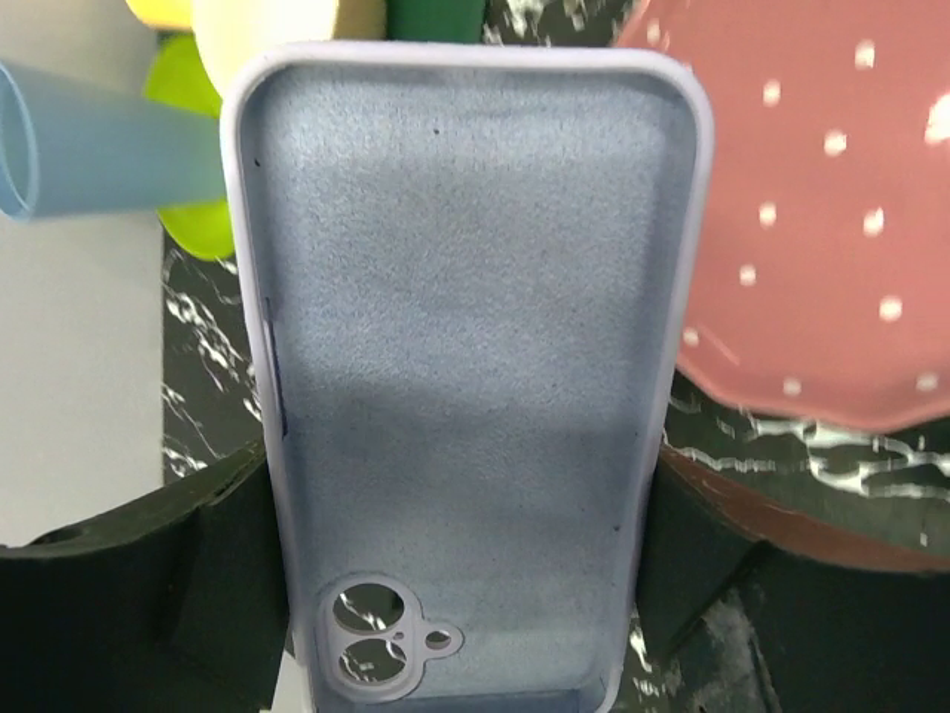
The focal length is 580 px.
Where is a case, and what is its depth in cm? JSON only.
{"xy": [466, 222], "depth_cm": 9.3}
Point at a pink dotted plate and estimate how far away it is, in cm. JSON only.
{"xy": [820, 311], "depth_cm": 22.1}
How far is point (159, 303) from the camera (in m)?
0.520
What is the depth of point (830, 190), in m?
0.211
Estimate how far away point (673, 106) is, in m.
0.087
